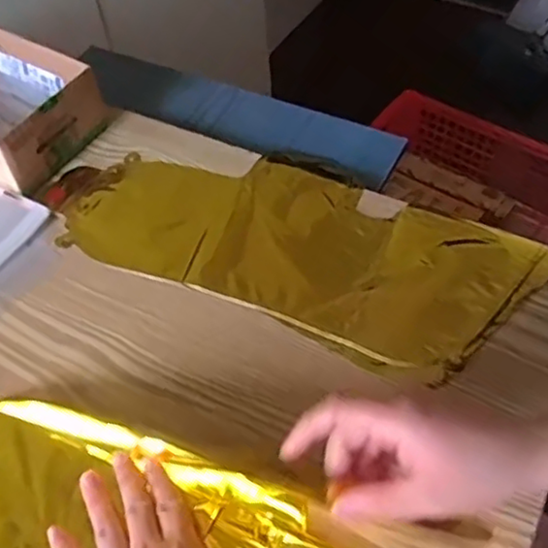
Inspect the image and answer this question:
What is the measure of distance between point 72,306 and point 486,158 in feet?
2.574

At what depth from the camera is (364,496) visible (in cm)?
34.2

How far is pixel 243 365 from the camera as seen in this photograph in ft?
1.649

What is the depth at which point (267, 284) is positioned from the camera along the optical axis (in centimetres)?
55.0

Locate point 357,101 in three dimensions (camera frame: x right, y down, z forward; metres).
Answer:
(0.305, -0.631, 2.424)

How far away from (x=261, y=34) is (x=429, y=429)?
150.7 cm

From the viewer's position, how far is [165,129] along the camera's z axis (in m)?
0.669

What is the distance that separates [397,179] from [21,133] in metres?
0.683

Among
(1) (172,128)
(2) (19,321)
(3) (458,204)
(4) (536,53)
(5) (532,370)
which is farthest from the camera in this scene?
(4) (536,53)

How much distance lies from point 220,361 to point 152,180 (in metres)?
0.210

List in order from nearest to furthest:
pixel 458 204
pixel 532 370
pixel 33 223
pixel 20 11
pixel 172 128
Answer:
pixel 532 370 → pixel 33 223 → pixel 172 128 → pixel 20 11 → pixel 458 204

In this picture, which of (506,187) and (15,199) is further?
(506,187)

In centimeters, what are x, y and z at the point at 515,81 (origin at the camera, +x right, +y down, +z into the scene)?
(76.3, -60.7, 208.7)

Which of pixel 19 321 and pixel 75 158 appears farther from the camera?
pixel 75 158

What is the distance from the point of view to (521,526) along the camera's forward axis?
42.0 cm

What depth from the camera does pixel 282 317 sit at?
1.731ft

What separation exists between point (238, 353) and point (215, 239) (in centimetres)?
12.1

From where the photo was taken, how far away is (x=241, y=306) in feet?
1.763

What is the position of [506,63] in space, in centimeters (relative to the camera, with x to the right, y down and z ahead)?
(71.2, -64.4, 202.2)

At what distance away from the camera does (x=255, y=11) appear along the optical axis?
1.658 meters

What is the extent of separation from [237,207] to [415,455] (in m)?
0.329

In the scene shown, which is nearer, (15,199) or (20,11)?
(15,199)

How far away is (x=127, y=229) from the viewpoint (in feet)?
1.936
